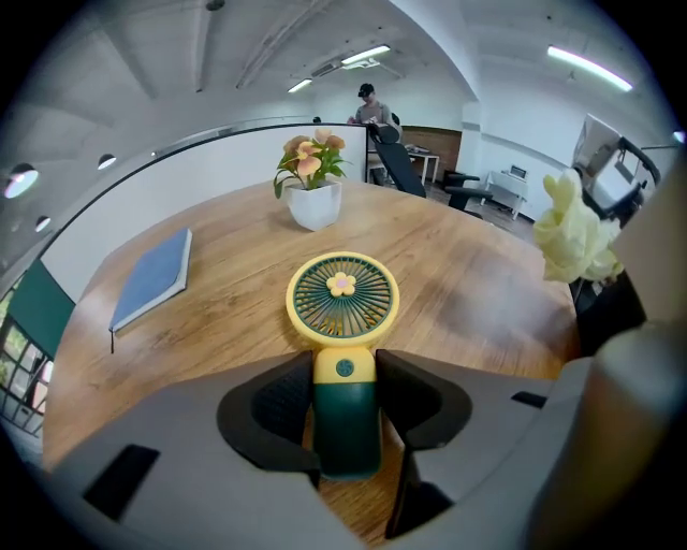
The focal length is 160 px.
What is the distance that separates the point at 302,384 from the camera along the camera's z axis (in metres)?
0.075

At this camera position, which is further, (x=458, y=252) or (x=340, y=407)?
(x=458, y=252)

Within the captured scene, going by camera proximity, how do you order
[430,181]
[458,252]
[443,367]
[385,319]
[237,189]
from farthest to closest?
[430,181]
[237,189]
[458,252]
[385,319]
[443,367]

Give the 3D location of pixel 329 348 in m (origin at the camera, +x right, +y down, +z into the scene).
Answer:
(-0.009, 0.046, 0.095)

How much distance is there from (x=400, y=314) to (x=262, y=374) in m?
0.118

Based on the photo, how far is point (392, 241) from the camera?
230 mm

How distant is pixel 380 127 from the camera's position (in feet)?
2.574

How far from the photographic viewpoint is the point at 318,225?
248mm

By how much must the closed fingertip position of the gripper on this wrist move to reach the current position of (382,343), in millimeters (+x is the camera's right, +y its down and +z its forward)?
(23, 1, 10)

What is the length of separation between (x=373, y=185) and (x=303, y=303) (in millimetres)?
508

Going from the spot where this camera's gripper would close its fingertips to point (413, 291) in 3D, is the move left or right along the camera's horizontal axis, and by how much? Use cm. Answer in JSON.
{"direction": "right", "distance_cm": 6.5}

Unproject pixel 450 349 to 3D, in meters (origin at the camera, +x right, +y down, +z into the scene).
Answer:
(0.088, 0.062, 0.112)

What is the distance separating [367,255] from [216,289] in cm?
19.0

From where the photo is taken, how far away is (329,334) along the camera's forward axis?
9.7 cm

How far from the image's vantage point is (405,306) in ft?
0.478

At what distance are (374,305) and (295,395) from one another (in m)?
0.071

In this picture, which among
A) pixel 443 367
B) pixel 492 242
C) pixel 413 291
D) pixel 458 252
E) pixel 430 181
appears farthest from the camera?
pixel 430 181

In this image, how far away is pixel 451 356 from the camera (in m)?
0.108

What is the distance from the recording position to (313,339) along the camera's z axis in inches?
3.78

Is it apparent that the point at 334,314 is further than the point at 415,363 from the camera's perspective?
Yes

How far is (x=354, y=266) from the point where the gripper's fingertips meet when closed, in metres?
0.059

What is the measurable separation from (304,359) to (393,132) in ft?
4.343

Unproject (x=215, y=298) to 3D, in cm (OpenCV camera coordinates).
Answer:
(-14.3, 2.7, 15.4)

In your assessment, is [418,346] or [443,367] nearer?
[443,367]

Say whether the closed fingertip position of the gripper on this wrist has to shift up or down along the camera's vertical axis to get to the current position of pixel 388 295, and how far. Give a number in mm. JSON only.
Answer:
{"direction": "up", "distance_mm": 38}

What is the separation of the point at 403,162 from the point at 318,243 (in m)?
1.078

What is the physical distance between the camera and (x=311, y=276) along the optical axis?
11.6cm
